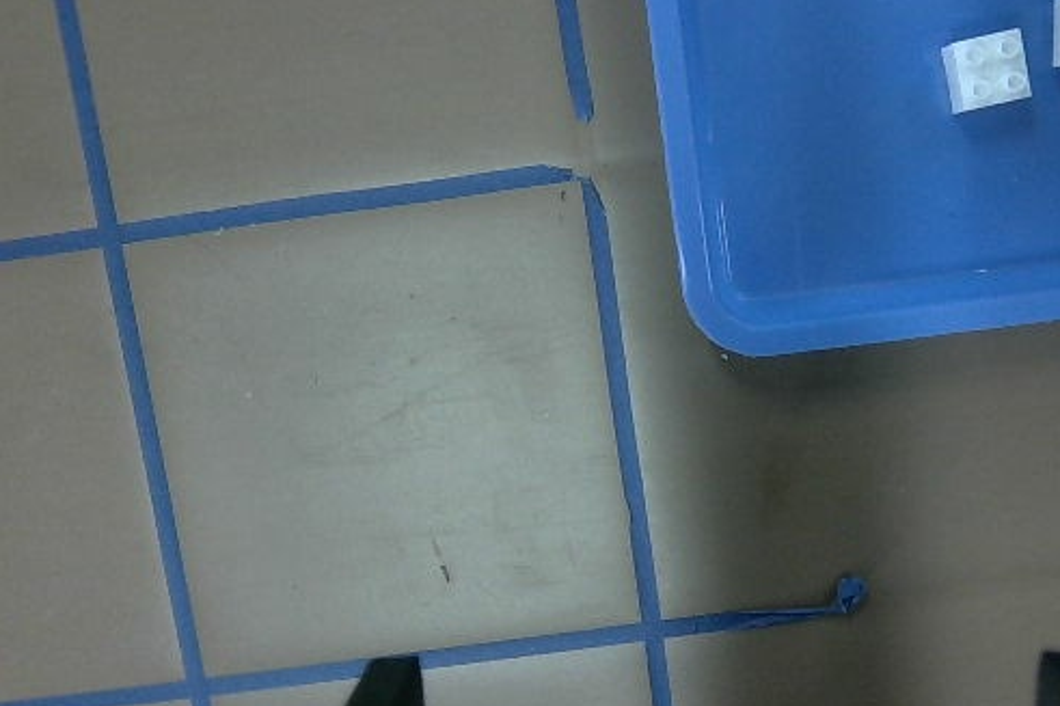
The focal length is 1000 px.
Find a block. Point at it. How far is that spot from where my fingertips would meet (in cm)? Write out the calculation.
Where the fingertips would meet: pixel (734, 664), depth ≈ 16.0 cm
Block: pixel (985, 65), depth ≈ 46.5 cm
Ahead = object depth − fingertip depth = 46.5 − 16.0 = 30.5 cm
Right of the fingertips ≈ 13.9 cm
Down from the fingertips ≈ -16.8 cm
Distance = √(ahead² + right² + down²) = √(30.5² + 13.9² + (-16.8)²) = 37.5 cm
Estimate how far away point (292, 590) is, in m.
0.520
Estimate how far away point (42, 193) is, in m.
0.497
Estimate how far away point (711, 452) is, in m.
0.510
